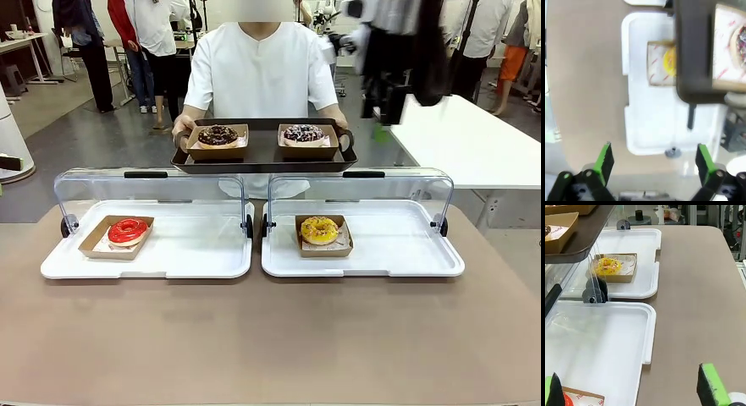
Question: How far into the scene is point x=561, y=375, counting from the camera?
Answer: I'd say 46.7 cm.

Question: how far away is point x=742, y=256 from point x=612, y=226
Answer: The distance is about 184.6 cm.

Question: Depth of point x=612, y=226 from the viewer?
Answer: Estimated at 102.9 cm.

